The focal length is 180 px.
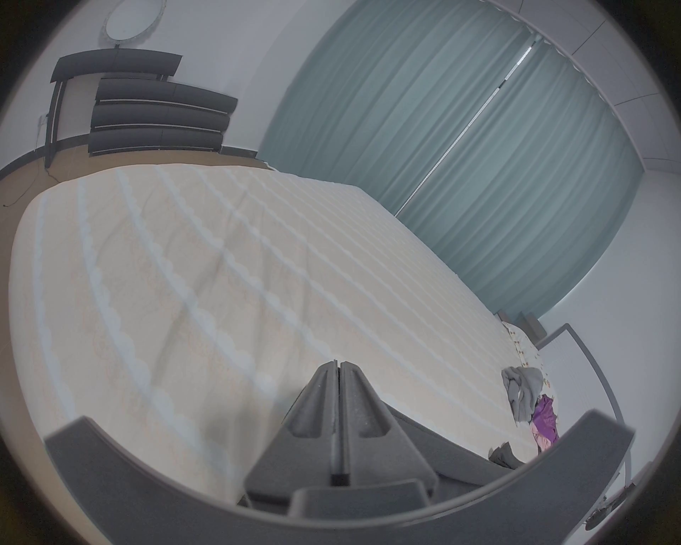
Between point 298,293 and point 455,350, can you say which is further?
point 455,350

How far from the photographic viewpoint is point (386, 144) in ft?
4.169

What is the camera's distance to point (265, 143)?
171.2cm

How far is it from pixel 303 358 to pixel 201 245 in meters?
0.195

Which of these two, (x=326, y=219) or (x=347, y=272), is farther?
(x=326, y=219)

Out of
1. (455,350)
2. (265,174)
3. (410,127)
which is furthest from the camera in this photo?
(410,127)

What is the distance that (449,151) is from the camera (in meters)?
1.086

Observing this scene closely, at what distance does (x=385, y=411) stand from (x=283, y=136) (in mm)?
2246

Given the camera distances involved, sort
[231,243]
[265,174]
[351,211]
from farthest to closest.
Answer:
[351,211] > [265,174] > [231,243]

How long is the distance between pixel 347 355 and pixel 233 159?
7.054 feet

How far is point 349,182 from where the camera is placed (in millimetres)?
1515

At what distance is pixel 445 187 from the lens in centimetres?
119.6

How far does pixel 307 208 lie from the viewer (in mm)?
469

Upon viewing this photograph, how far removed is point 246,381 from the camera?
0.141 m

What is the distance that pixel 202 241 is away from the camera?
213 mm

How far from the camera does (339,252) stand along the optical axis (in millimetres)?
398

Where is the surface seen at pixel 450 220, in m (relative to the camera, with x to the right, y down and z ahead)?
(0.856, -0.413, 1.258)

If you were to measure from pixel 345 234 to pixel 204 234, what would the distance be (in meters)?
0.340

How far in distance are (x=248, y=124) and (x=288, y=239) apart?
6.564 ft

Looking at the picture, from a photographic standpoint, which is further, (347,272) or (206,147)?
(206,147)

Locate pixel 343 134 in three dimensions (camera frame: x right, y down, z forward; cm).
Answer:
(2.7, -122.4, 138.3)

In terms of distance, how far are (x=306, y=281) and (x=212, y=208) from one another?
0.676 ft

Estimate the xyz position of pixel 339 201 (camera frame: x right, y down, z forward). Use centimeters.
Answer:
(-0.2, -28.3, 69.1)
